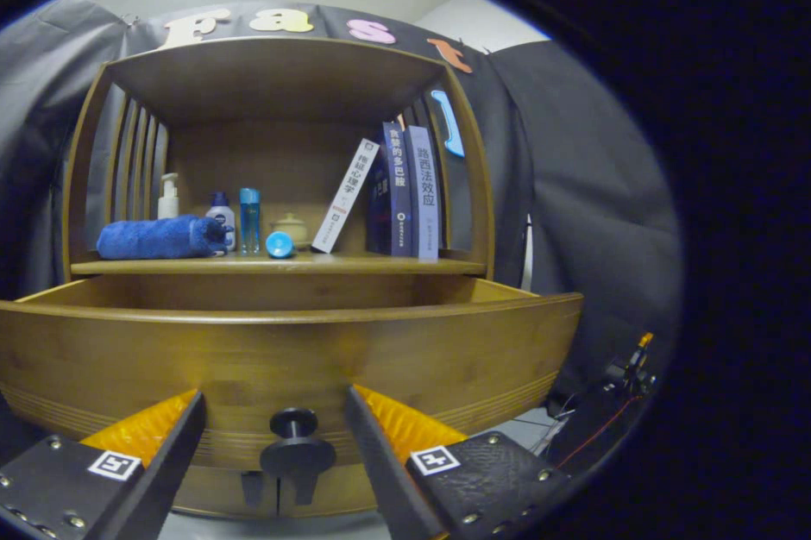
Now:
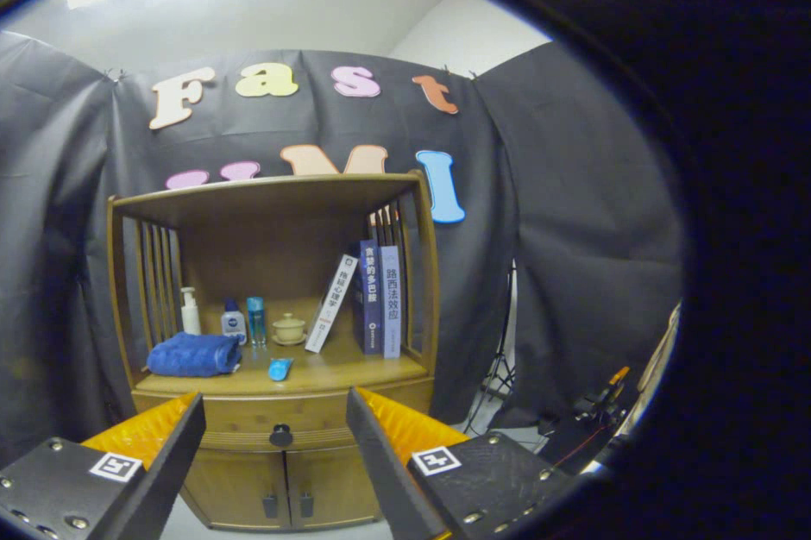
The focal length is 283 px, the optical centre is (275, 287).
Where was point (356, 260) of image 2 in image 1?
[378, 145]
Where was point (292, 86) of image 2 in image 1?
[307, 26]
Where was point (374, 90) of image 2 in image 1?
[389, 39]
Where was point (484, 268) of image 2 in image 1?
[502, 211]
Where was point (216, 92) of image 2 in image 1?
[229, 27]
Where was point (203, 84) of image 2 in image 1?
[217, 21]
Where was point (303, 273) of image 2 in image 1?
[309, 176]
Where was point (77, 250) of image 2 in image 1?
[55, 155]
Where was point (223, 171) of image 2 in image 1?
hidden
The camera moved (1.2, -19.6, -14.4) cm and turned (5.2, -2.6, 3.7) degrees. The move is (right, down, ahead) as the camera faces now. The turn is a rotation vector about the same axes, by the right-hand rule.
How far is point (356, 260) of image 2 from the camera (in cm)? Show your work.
Match in image 1: (378, 145)
Lens distortion: too large to triangulate
Depth by eye ≈ 59.3 cm
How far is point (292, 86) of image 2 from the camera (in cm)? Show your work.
Match in image 1: (307, 26)
Lens distortion: too large to triangulate
Depth by eye ≈ 77.5 cm
